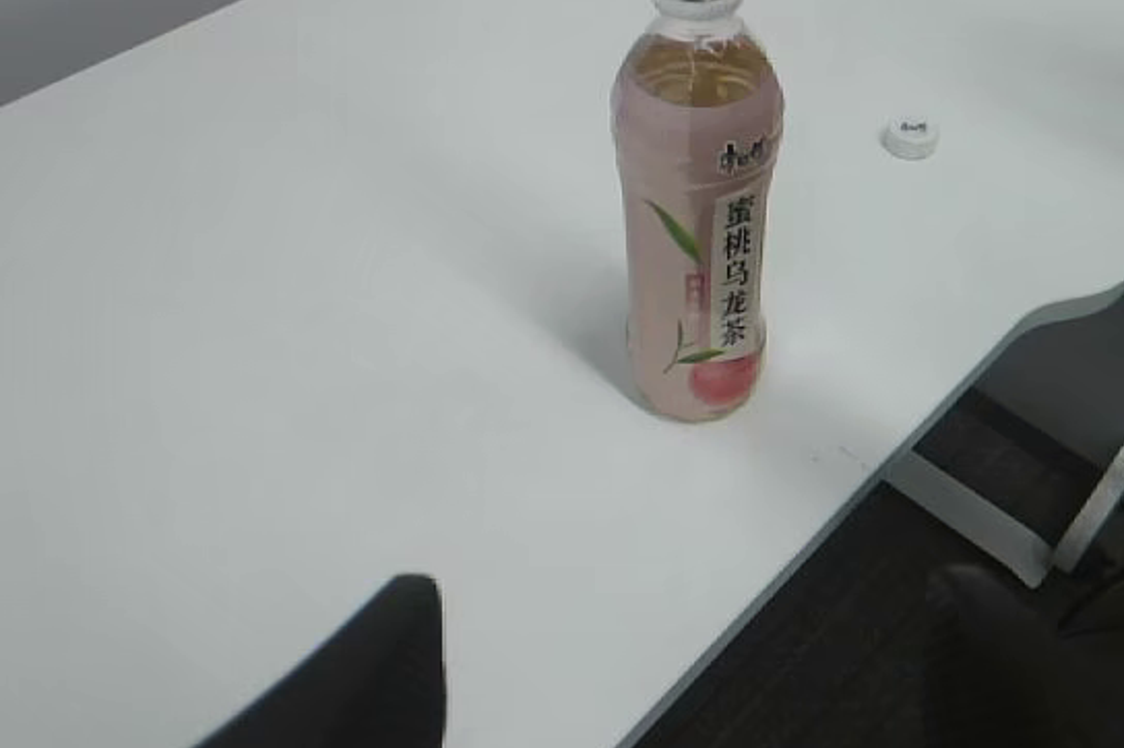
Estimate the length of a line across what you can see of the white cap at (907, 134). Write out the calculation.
True size ≈ 2.6 cm
Endpoints: (889, 125), (935, 149)
Size in pixels = √((935 − 889)² + (149 − 125)²) = 52 px
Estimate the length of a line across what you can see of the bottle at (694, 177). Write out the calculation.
True size ≈ 4.7 cm
Endpoints: (622, 177), (769, 177)
Size in pixels = 769 − 622 = 147 px
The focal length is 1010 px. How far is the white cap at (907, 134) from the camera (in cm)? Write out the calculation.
Distance = focal length × true size / size in pixels = 1010 × 2.6 / 52 = 50.5 cm
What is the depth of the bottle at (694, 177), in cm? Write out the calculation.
Distance = focal length × true size / size in pixels = 1010 × 4.7 / 147 = 32.3 cm
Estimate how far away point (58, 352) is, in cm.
44.4
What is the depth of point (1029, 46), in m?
0.583
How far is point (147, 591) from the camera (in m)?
0.365
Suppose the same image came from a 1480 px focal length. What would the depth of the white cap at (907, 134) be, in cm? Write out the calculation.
Distance = focal length × true size / size in pixels = 1480 × 2.6 / 52 = 74.0 cm
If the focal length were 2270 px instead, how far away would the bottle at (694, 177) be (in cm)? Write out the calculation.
Distance = focal length × true size / size in pixels = 2270 × 4.7 / 147 = 72.6 cm
